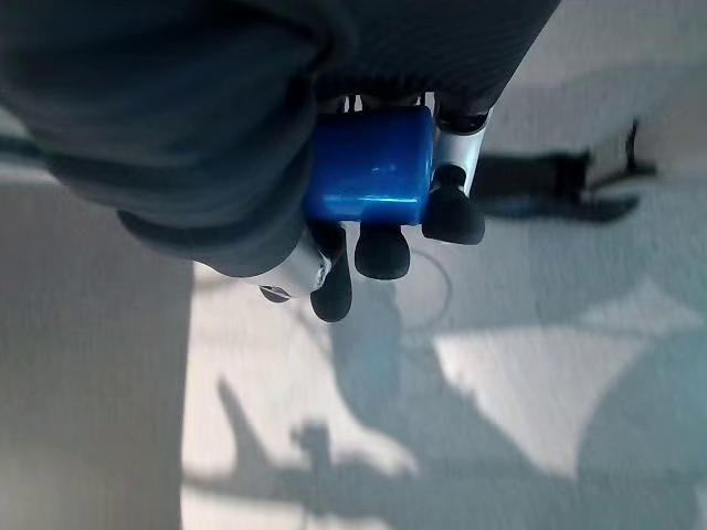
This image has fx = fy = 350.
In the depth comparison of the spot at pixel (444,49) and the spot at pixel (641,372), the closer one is the spot at pixel (444,49).
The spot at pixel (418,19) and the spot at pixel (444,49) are 0.013m apart.
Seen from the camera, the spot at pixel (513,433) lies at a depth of 0.379m.
